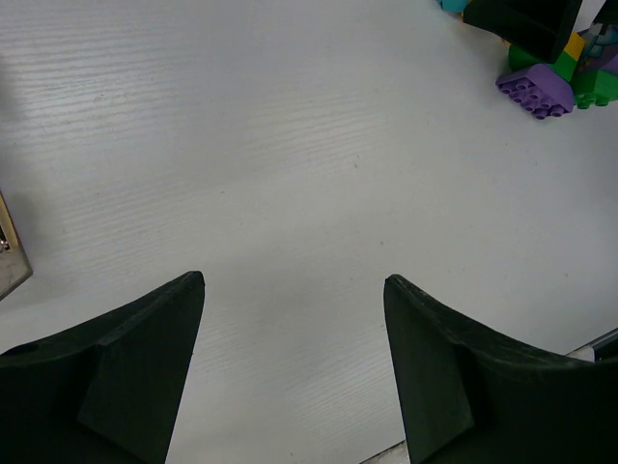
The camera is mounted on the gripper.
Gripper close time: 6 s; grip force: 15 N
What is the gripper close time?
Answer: 6 s
i need the depth for the purple brick seen at <536, 90>
Answer: 31.4 centimetres
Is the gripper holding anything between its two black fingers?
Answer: No, nothing
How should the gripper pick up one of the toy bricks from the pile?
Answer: Grip it gently by two opposite flat sides and lift it clear of the other bricks.
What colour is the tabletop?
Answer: Pale grey or off-white
I want to know how far the spot at <93, 346> is from the purple brick seen at <536, 90>.
Answer: 36.6 centimetres
